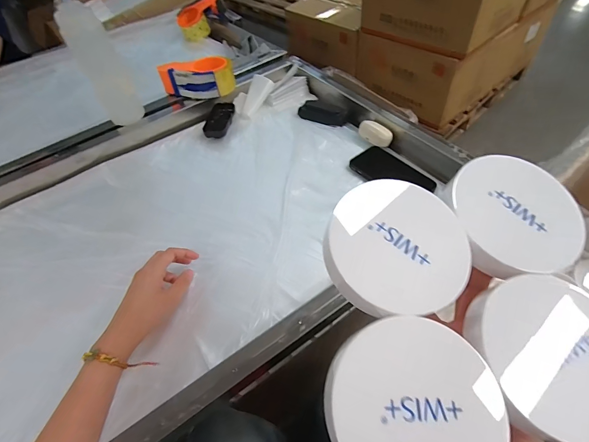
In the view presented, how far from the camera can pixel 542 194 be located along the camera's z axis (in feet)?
0.66

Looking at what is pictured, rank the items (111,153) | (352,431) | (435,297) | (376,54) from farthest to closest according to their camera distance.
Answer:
(376,54)
(111,153)
(435,297)
(352,431)

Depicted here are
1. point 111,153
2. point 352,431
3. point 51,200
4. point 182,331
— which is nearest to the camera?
point 352,431

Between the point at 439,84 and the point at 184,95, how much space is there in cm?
116.8

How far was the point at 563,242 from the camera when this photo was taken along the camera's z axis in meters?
0.19

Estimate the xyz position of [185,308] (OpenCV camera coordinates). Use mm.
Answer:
(-153, 123, 460)

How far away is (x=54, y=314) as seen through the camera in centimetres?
47.1

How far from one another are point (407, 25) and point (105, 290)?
5.092 ft

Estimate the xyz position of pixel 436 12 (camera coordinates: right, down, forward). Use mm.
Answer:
(559, -821, 1303)

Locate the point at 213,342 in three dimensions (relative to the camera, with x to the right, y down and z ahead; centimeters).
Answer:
(-10.6, 15.8, 43.0)

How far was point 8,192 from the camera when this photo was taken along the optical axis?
2.046 feet

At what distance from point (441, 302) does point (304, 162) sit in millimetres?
501

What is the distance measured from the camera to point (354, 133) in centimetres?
68.2

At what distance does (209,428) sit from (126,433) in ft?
0.88

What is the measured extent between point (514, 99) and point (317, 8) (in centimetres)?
133.7

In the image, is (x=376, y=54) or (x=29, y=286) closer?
(x=29, y=286)

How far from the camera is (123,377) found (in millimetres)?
410

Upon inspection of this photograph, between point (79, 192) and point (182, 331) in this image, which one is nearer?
point (182, 331)

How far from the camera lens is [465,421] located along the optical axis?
5.62 inches

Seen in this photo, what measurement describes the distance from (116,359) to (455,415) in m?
0.34

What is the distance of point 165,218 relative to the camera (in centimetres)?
56.6

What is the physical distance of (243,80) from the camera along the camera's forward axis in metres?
0.79

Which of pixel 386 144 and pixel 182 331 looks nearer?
pixel 182 331
